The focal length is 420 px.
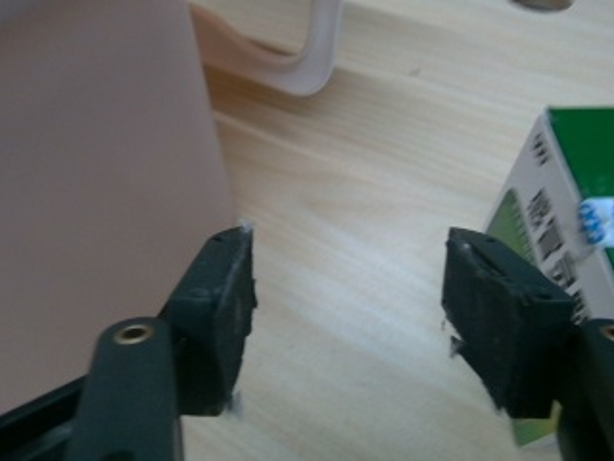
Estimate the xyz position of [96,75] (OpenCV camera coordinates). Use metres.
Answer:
(-0.051, -0.038, 0.102)

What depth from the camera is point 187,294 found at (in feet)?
0.23

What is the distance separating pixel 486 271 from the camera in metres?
0.08

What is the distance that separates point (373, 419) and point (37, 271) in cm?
11.7

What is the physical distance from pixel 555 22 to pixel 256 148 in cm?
24.8

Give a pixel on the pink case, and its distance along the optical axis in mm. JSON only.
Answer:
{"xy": [50, 193], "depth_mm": 104}

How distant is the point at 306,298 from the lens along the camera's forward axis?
0.581ft

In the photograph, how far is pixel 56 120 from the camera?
98 mm

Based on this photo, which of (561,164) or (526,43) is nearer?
(561,164)

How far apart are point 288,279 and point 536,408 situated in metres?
0.12

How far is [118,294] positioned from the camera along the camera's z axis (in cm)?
13.3

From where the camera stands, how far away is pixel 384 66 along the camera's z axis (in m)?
0.27

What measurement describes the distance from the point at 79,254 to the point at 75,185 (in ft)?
0.07

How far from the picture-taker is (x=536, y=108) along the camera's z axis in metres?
0.24

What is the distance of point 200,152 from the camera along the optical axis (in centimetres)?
15.0

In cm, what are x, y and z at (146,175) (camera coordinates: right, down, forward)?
(-5.0, -1.7, 13.1)

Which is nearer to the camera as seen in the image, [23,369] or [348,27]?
[23,369]
